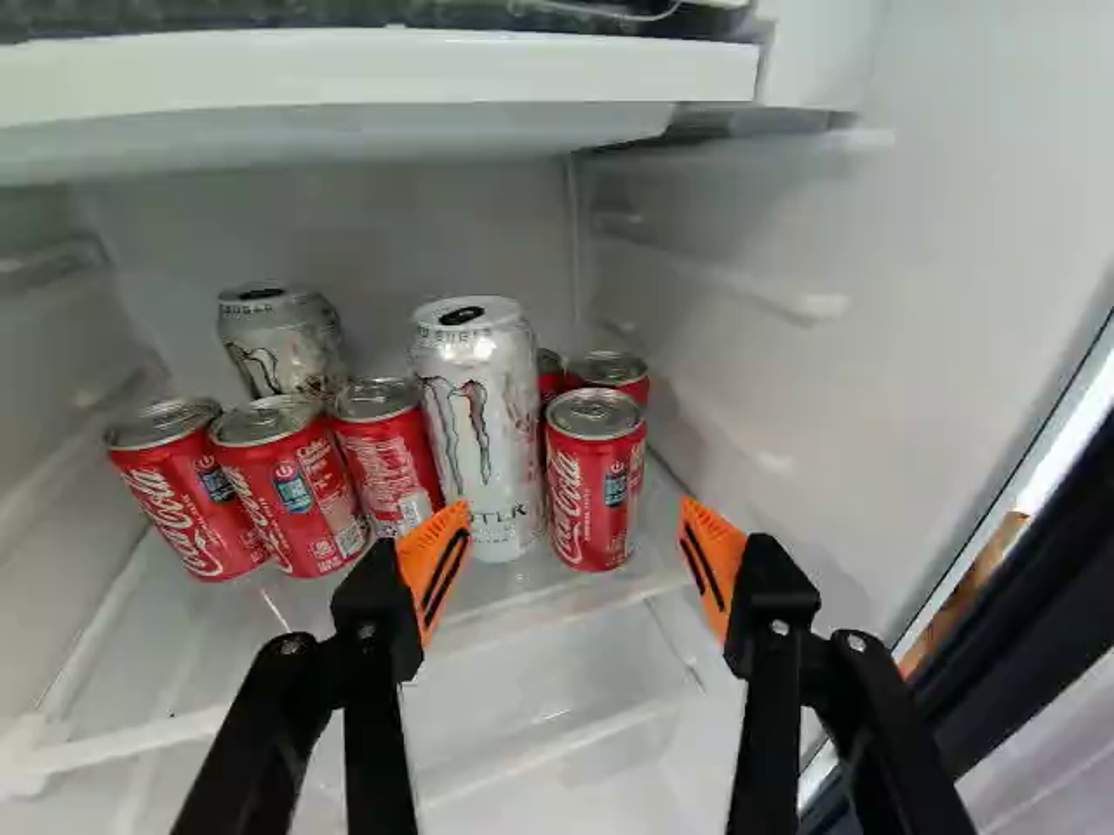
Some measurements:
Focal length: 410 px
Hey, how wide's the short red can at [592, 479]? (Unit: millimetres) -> 53 millimetres
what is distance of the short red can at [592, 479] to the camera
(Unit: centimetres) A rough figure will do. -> 22 centimetres
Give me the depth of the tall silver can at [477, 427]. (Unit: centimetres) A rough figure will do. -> 21 centimetres
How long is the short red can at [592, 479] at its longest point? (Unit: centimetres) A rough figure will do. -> 11 centimetres
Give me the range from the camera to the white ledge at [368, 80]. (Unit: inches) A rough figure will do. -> 4 inches
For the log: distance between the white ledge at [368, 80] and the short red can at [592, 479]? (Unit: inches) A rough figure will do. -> 7 inches
